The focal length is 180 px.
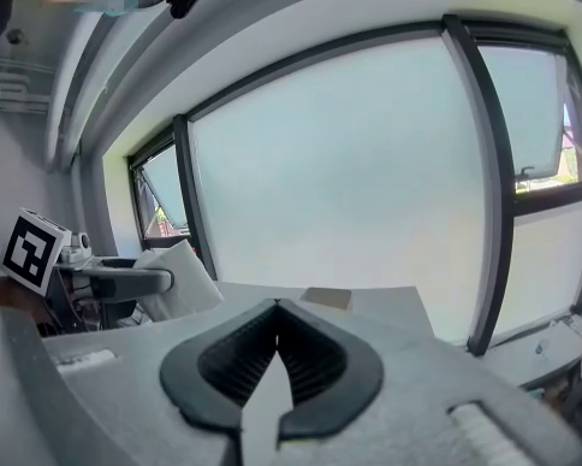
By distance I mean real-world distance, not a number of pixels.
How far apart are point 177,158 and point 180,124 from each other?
8.98 inches

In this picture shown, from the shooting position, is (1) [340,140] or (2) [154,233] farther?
(2) [154,233]

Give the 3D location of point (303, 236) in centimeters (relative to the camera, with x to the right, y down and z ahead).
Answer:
(6.6, 2.0, 95.3)

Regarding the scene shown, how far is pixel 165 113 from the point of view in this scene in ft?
2.810

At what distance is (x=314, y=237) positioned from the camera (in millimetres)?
933

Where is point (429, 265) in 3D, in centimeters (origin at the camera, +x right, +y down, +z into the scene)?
(66.1, 17.0, 76.7)

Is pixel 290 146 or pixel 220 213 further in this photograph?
pixel 220 213

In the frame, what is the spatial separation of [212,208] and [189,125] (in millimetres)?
599

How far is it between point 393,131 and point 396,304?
2.252ft

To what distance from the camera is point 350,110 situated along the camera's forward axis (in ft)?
2.311

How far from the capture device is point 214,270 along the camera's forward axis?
1.210 m

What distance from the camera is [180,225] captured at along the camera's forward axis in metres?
1.273

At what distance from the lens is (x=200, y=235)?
3.636ft

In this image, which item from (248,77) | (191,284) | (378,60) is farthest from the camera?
(248,77)

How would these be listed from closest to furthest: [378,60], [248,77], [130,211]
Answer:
[378,60] < [248,77] < [130,211]

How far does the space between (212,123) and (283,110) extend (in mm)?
498

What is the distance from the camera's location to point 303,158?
2.761ft

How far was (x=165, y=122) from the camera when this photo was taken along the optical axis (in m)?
0.958

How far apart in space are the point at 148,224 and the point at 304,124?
1.637m

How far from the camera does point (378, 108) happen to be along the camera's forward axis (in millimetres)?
662

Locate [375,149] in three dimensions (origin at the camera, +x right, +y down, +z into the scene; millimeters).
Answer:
(383, -358, 720)

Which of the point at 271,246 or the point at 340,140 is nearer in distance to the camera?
the point at 340,140

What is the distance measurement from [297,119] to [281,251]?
702 millimetres
